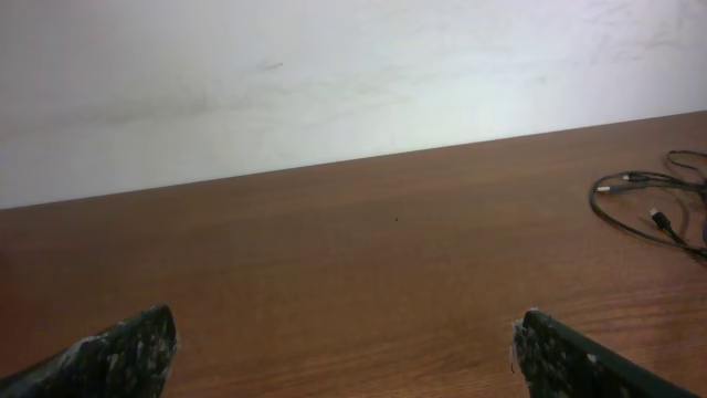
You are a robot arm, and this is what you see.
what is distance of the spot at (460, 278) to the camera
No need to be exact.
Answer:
around 35 cm
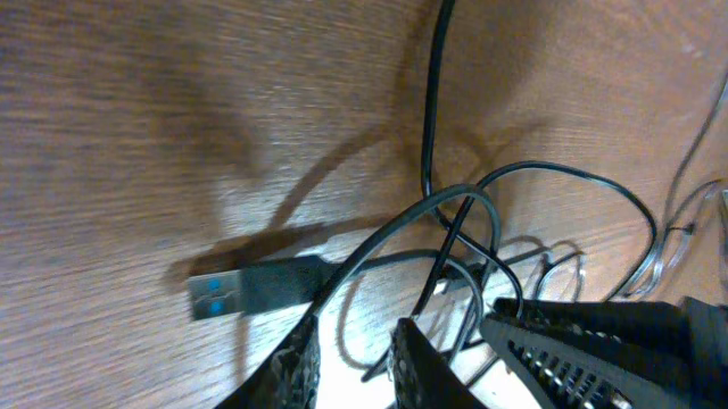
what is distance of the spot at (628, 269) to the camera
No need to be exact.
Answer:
around 44 cm
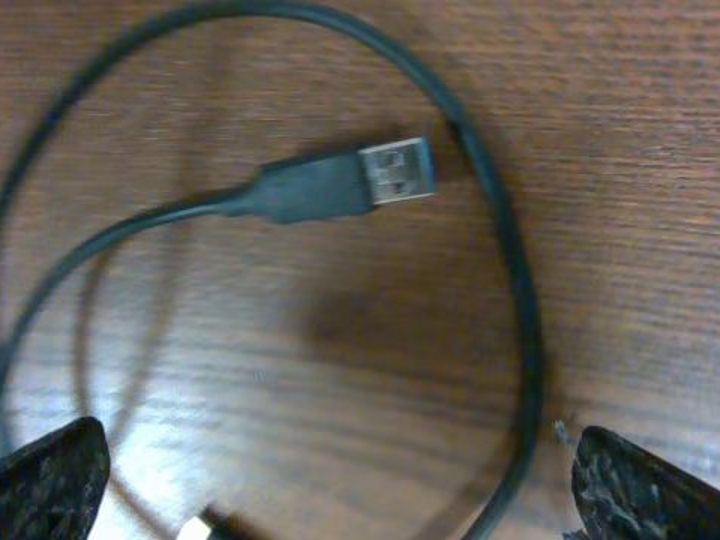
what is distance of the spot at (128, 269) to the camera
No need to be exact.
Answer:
around 13 cm
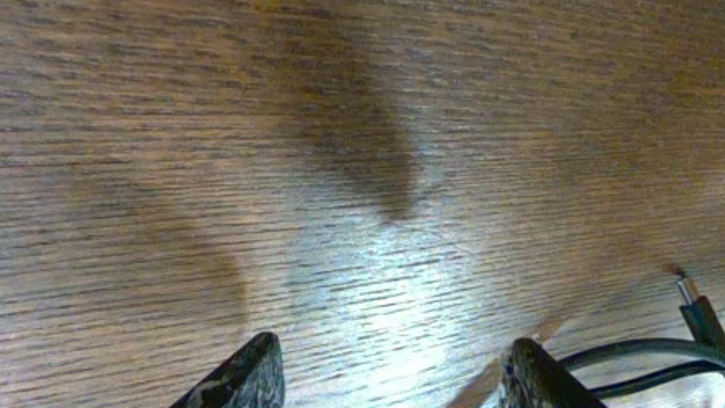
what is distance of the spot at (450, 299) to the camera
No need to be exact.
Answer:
around 12 cm
